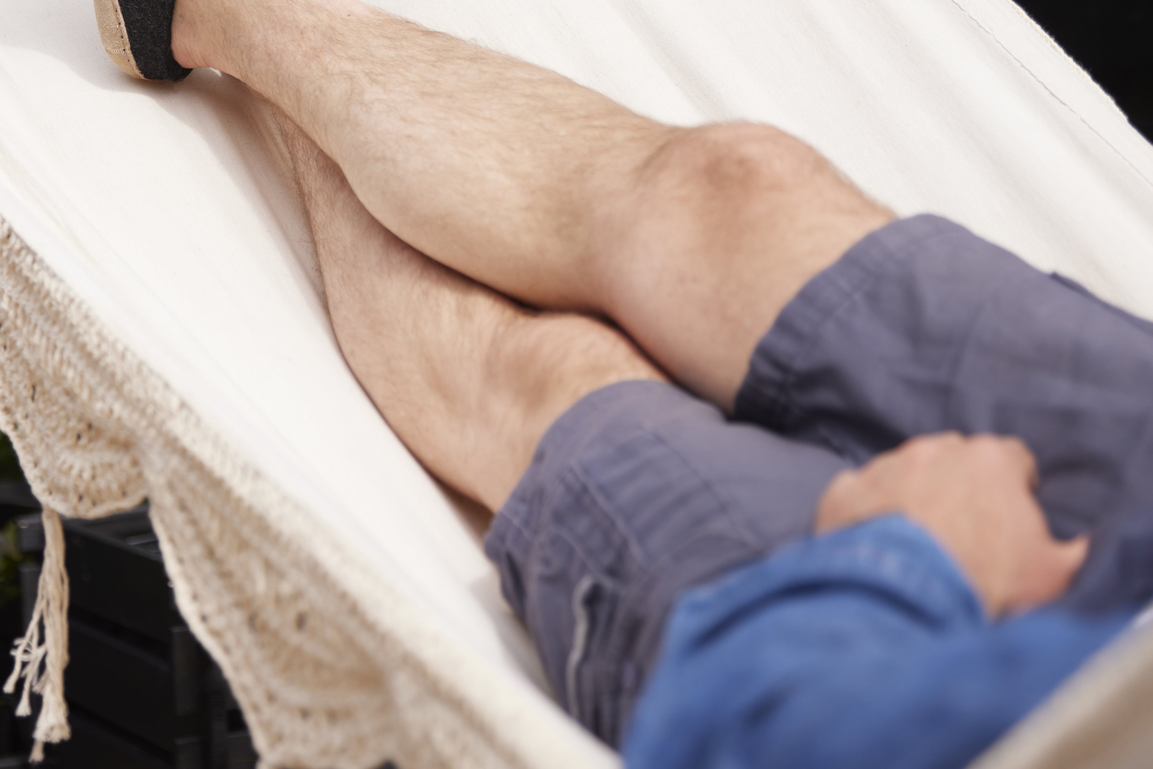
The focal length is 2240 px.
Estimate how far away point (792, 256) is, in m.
1.08
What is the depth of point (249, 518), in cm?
103.5
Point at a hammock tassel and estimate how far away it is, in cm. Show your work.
Position in the image: (47, 645)
Edge pixels: (35, 762), (53, 510)
Size in pixels = √((53 − 35)² + (762 − 510)²) = 253 px
Actual size ≈ 14.2 cm
Distance = focal length × actual size / size in pixels = 2240 × 14.2 / 253 = 125.7 cm
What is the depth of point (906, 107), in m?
1.42
